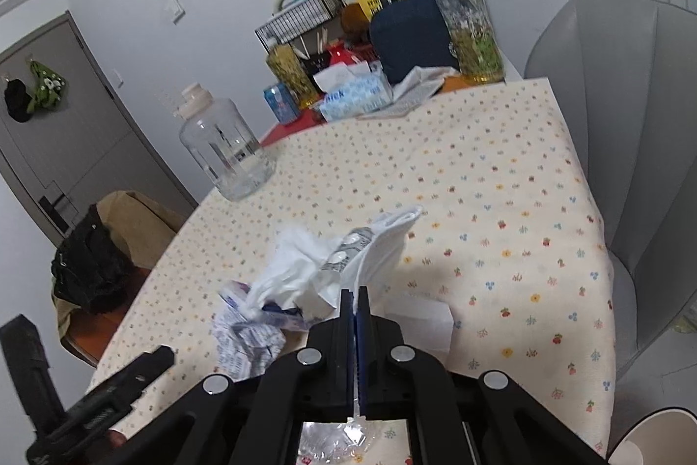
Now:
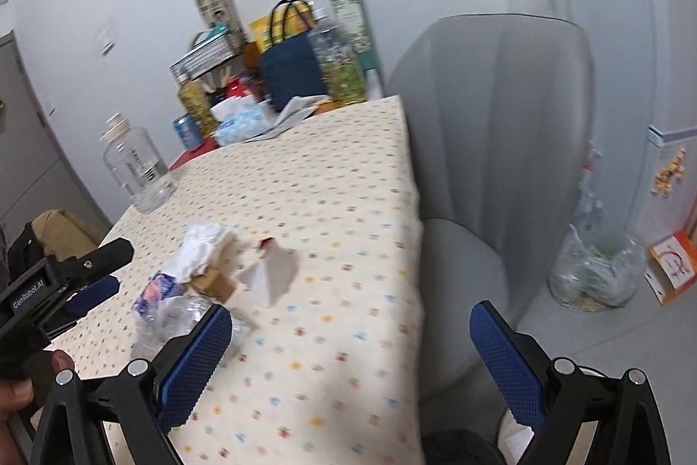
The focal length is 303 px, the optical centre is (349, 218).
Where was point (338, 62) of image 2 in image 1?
[473, 30]
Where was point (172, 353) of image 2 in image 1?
on the gripper
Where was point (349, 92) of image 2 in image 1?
[486, 67]
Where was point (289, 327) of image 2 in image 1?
hidden
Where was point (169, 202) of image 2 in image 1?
[265, 190]
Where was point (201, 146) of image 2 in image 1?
[298, 119]
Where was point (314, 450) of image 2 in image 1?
out of view
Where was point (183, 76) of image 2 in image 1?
[272, 41]
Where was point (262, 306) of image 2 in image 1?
hidden
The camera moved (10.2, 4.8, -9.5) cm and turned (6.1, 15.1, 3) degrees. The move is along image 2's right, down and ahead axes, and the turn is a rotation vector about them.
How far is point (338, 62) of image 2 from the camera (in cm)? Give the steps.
In image 1: (473, 30)
Lens distortion: too large to triangulate
Estimated depth ≈ 57.7 cm
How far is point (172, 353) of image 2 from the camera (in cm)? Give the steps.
In image 1: it moves with the camera, so can't triangulate
Estimated depth ≈ 7.2 cm
